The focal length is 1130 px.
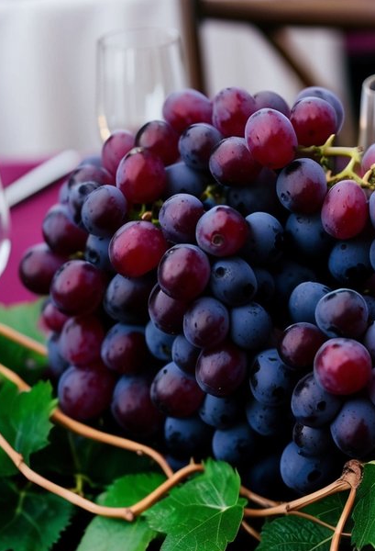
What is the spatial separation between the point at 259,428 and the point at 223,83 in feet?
6.41

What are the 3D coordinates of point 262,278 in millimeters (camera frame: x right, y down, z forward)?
(46, 2, 683)

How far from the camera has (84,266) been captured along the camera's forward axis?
0.74 meters

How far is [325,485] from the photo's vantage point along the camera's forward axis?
67 centimetres

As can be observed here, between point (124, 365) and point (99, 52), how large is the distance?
58 cm

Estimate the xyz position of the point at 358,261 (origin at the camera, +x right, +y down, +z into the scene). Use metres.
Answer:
(0.10, -0.01, 0.66)

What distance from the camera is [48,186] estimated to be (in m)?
1.39

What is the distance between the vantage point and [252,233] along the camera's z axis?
2.20ft

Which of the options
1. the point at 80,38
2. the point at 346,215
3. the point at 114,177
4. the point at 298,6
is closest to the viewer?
the point at 346,215

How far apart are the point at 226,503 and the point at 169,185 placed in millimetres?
203

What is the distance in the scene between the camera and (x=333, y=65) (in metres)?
3.08

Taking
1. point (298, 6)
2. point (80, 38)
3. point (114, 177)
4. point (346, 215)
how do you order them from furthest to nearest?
point (80, 38), point (298, 6), point (114, 177), point (346, 215)

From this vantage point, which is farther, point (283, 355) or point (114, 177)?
point (114, 177)

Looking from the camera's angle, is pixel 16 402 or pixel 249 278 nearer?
pixel 249 278

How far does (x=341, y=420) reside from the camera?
2.07 feet

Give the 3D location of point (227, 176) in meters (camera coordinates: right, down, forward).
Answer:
(0.02, -0.06, 0.68)

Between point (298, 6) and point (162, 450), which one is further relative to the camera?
point (298, 6)

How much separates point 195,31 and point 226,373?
4.00 feet

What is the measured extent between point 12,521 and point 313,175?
315 mm

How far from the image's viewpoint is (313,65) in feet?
9.74

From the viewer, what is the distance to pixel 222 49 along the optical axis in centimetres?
257

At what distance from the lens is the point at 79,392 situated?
0.76 meters

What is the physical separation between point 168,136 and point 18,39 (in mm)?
1633
